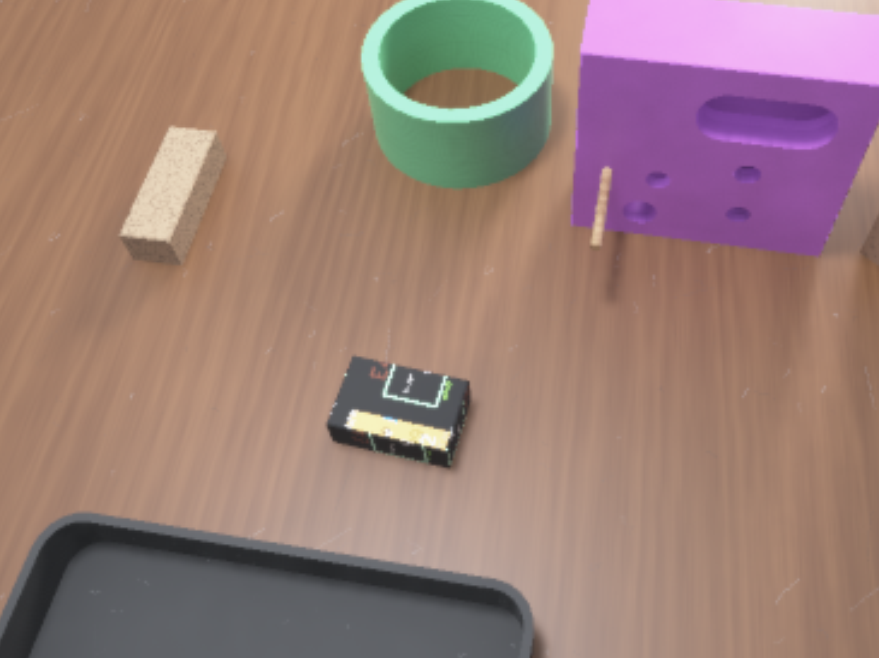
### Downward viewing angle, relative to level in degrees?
Approximately 59 deg

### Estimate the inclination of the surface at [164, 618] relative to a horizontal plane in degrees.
Approximately 0 deg

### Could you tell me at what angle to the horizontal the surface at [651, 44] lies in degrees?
Approximately 0 deg

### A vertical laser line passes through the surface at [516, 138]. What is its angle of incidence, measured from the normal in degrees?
Approximately 90 deg

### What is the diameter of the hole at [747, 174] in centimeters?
Approximately 1 cm

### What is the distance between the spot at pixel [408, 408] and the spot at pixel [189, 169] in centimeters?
Approximately 17 cm

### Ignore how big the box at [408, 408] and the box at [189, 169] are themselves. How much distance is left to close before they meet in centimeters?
Approximately 11 cm

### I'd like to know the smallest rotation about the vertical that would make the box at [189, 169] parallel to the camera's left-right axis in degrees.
Approximately 79 deg

